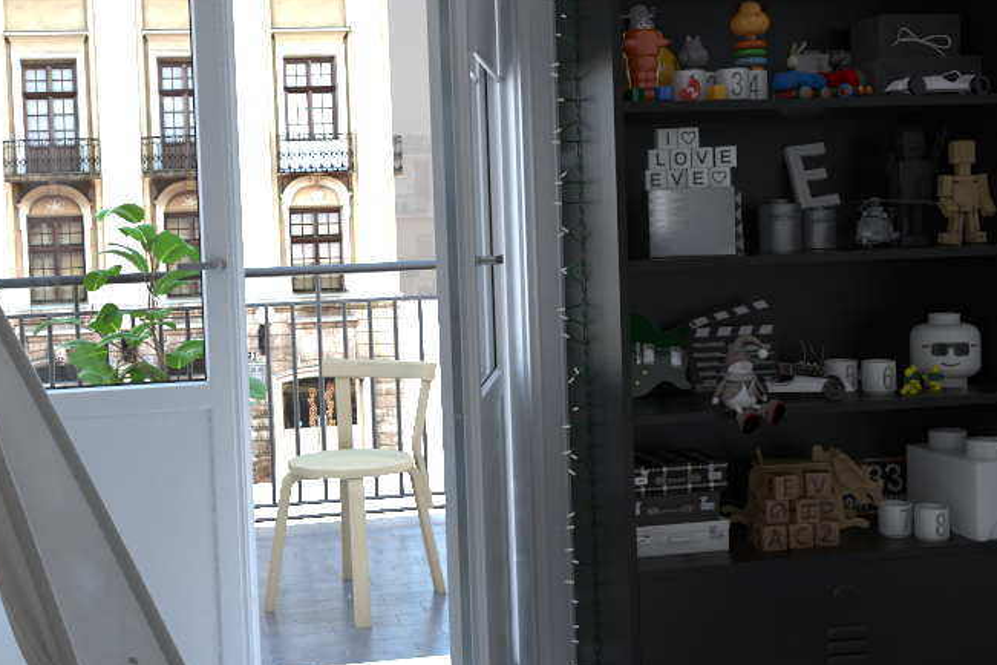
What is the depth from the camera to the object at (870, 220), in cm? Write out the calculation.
Edges: (802, 213), (938, 209)
Actual span across the view ≈ 28.9 cm
Span in the image = √((938 - 802)² + (213 - 209)²) = 136 px
Focal length ≈ 1360 px
Depth = focal length · actual span / span in the image = 1360 · 28.9 / 136 = 289.0 cm
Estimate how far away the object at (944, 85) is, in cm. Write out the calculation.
Edges: (886, 86), (989, 82)
Actual span across the view ≈ 21.4 cm
Span in the image = √((989 - 886)² + (86 - 82)²) = 103 px
Depth = focal length · actual span / span in the image = 1360 · 21.4 / 103 = 282.6 cm
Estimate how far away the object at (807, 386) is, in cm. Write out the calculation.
Edges: (765, 385), (851, 388)
Actual span across the view ≈ 17.8 cm
Span in the image = √((851 - 765)² + (388 - 385)²) = 86 px
Depth = focal length · actual span / span in the image = 1360 · 17.8 / 86 = 281.5 cm
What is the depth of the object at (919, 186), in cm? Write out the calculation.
Edges: (920, 128), (902, 246)
Actual span across the view ≈ 25.8 cm
Span in the image = √((920 - 902)² + (246 - 128)²) = 119 px
Depth = focal length · actual span / span in the image = 1360 · 25.8 / 119 = 294.9 cm
